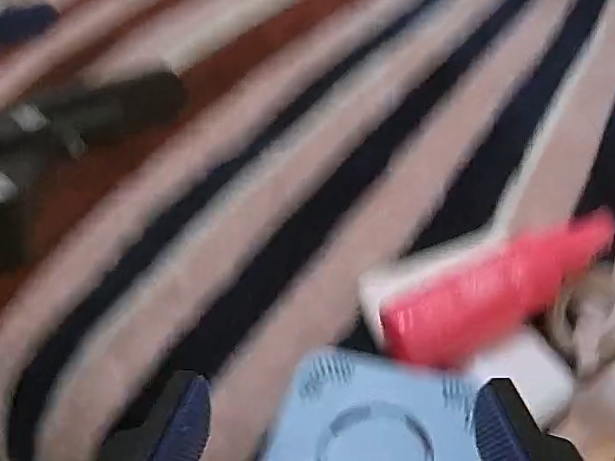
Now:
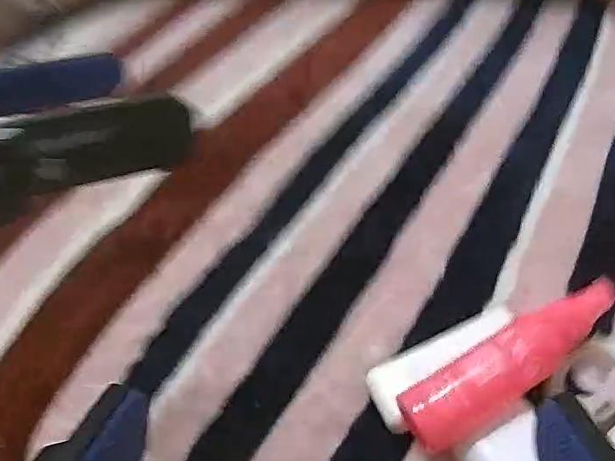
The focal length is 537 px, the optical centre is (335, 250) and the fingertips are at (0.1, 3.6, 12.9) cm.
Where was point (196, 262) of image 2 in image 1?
[180, 168]
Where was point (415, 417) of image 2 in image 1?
[407, 326]
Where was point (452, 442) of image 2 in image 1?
[444, 353]
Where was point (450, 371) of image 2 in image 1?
[445, 287]
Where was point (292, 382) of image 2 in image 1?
[275, 288]
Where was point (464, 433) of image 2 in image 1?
[457, 345]
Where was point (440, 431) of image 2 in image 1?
[432, 342]
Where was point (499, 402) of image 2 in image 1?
[495, 320]
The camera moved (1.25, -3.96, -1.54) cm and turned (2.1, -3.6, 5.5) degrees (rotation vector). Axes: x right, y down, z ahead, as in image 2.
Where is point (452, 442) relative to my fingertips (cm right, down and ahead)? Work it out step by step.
Match in image 1: (444, 353)
Lens distortion: too large to triangulate
Depth by eye ~ 21.9 cm
Right of the camera ~ 5.1 cm
Down from the camera ~ 8.4 cm
From the fingertips = (right, down, depth) - fingertips = (5.1, 8.4, 21.9) - (0.1, 3.6, 12.9) = (5.0, 4.8, 9.0) cm
Between the fingers? no
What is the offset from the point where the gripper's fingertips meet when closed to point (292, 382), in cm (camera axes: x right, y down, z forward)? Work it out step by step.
Match in image 1: (275, 288)
Lens distortion: small
With the camera's turn undone = (275, 288) rotated by (-2.1, 3.6, -5.5) degrees = (314, 312)
Parallax in y = 312 - 382 = -70 px
Pixels from centre = 312 - 250 = 62 px
Depth = (focal length * move down - pixels from centre * move ahead) / parallax = (537 * (-3.96) - 62 * (-1.54)) / (-70) = (-2126.52 - (-95.48)) / (-70) = -2031.04 / (-70) = 29.0 cm
Right of the camera ~ -2.3 cm
Down from the camera ~ 7.3 cm
From the fingertips = (right, down, depth) - fingertips = (-2.3, 7.3, 29.0) - (0.1, 3.6, 12.9) = (-2.4, 3.7, 16.1) cm
Between the fingers? no
